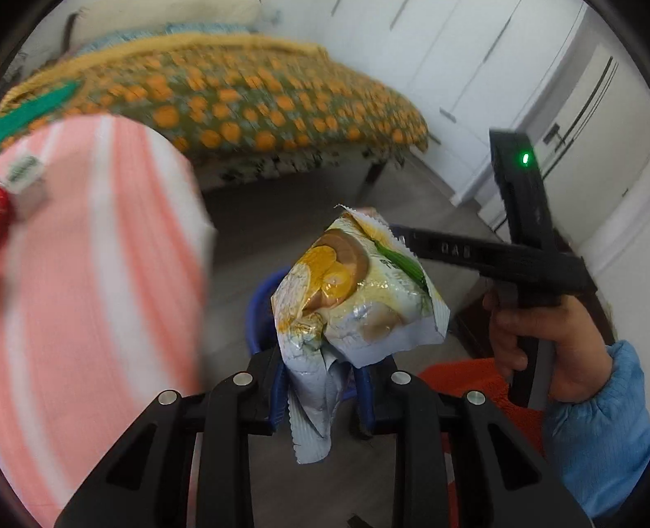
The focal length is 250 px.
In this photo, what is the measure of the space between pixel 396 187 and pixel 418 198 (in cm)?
16.5

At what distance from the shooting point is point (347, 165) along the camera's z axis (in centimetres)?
130.4

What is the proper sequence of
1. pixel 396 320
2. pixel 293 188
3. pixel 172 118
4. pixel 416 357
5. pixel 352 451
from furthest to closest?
1. pixel 293 188
2. pixel 416 357
3. pixel 352 451
4. pixel 172 118
5. pixel 396 320

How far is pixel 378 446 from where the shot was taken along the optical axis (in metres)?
0.55

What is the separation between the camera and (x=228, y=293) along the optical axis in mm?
651

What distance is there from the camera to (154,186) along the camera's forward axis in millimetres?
194

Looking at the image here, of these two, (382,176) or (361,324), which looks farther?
(382,176)

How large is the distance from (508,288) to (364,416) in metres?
0.12

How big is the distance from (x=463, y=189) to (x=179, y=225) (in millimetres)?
1811

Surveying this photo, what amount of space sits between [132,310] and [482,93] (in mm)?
1916

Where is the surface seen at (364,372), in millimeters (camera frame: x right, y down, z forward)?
(14, 37, 80)

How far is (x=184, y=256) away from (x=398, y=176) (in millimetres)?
1534

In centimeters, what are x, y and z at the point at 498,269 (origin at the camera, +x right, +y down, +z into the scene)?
(9.4, 0.2, 11.2)

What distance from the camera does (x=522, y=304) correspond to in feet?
0.39

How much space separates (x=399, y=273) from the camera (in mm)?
85

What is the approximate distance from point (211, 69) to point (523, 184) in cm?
71.5

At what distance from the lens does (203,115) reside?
1.357ft

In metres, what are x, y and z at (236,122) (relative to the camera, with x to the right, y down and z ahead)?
(-0.193, -0.310, 0.463)

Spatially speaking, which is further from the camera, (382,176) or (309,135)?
(382,176)

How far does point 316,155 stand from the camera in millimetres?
799

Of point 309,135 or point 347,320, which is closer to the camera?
point 347,320

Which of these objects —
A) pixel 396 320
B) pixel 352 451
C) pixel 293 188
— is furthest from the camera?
pixel 293 188

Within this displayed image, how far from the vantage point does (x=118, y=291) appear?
12.9 cm
